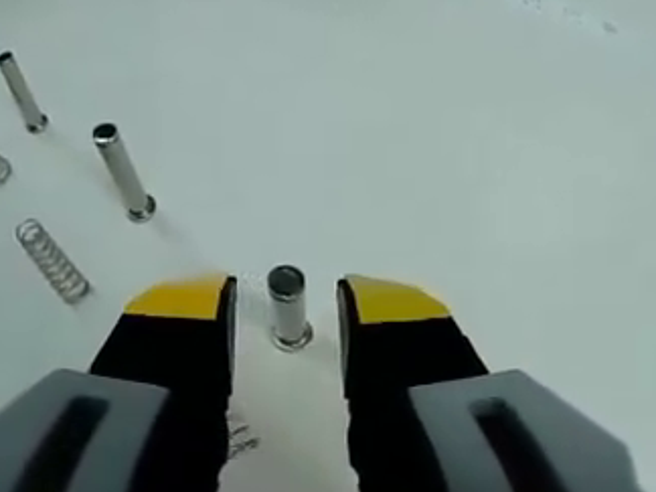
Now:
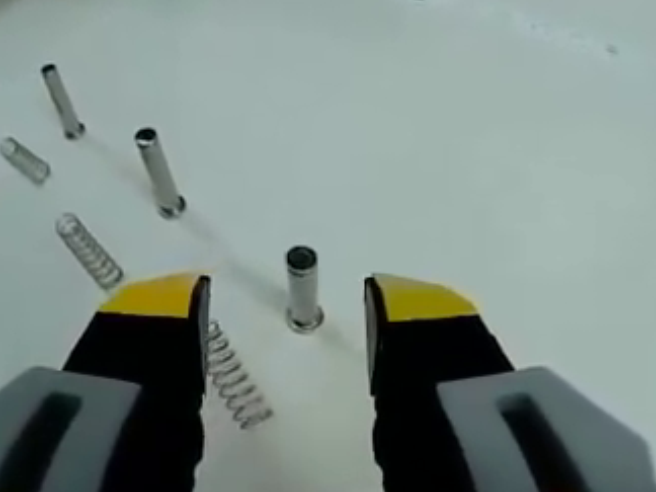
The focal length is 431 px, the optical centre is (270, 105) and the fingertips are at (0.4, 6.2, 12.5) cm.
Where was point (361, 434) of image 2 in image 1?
[336, 437]
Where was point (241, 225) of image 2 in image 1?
[215, 227]
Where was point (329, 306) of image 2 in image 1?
[313, 318]
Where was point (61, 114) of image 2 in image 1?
[21, 106]
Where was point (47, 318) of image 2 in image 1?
[11, 337]
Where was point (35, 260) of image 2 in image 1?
out of view
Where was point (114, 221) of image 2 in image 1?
[78, 226]
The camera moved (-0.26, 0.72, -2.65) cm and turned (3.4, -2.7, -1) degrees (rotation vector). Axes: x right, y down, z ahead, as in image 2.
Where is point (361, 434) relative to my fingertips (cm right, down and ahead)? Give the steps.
Match in image 1: (336, 437)
Lens distortion: too large to triangulate
Estimated depth ~ 13.6 cm
Right of the camera ~ 3.7 cm
Down from the camera ~ 13.6 cm
Offset = (right, down, depth) - fingertips = (3.7, 13.6, 13.6) - (0.4, 6.2, 12.5) = (3.3, 7.4, 1.1) cm
If I closed now, would that point be between the fingertips? no
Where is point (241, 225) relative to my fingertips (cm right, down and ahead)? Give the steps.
Match in image 1: (215, 227)
Lens distortion: small
Corrected for the turn = (215, 227) rotated by (-3.4, 2.7, 1) degrees = (232, 254)
Shift in y = 254 - 225 = 29 px
Pixels from centre = 254 - 105 = 149 px
Depth = (focal length * move down - pixels from centre * move ahead) / shift = (431 * 0.72 - 149 * (-2.65)) / 29 = (310.32 - (-394.85)) / 29 = 705.17 / 29 = 24.3 cm
Right of the camera ~ -1.7 cm
Down from the camera ~ 7.0 cm
Offset = (right, down, depth) - fingertips = (-1.7, 7.0, 24.3) - (0.4, 6.2, 12.5) = (-2.1, 0.8, 11.8) cm
If I closed now, would that point be between the fingertips? no
